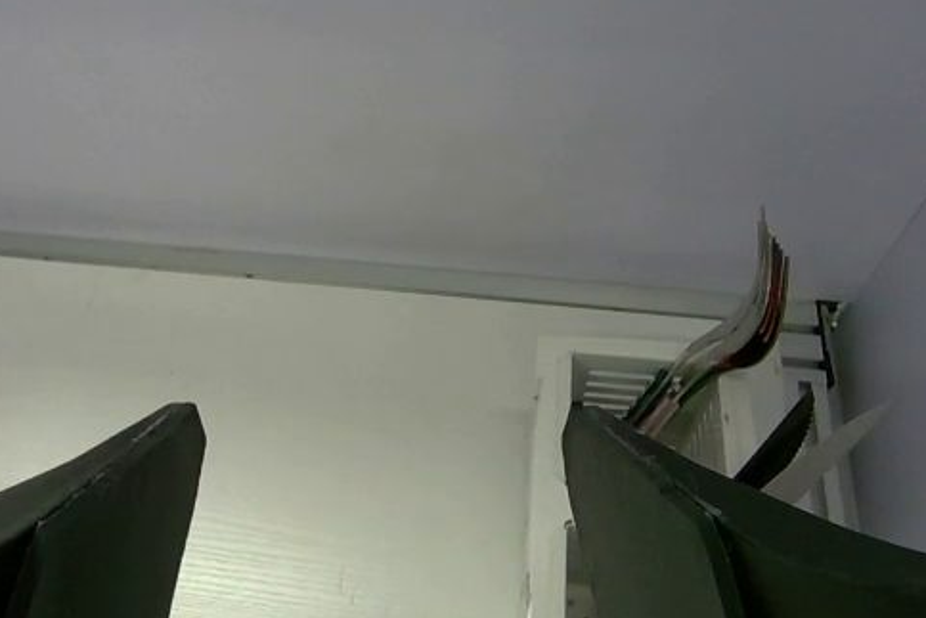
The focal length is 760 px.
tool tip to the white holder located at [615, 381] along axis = 16.2cm
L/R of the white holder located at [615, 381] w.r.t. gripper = right
